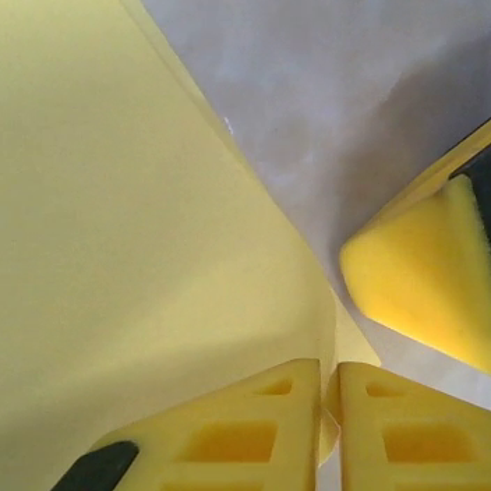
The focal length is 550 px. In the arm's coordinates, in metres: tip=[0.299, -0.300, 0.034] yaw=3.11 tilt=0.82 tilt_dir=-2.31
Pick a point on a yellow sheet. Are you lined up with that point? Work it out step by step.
Yellow sheet: at (94, 264)
Spot straight below the gripper: (278, 371)
Gap right in the image ≈ -0.036 m
Gap up in the image ≈ 0.021 m
Image right, in the arm's axes = (cos(yaw), sin(yaw)) = (cos(3.11), sin(3.11)) = (-1.000, 0.032)
Image up, in the arm's axes = (-sin(yaw), cos(yaw)) = (-0.032, -1.000)
Move = gap right · image right + gap up · image up = -0.036 · (-1.000, 0.032) + 0.021 · (-0.032, -1.000) = (0.035, -0.022) m
Goal = tip + move = (0.299, -0.300) + (0.035, -0.022) = (0.334, -0.322) m
Length of the move = √(0.035² + (-0.022)²) = 0.041 m
Lined up (within 0.02 m)? 0.041 ≥ 0.02, so no
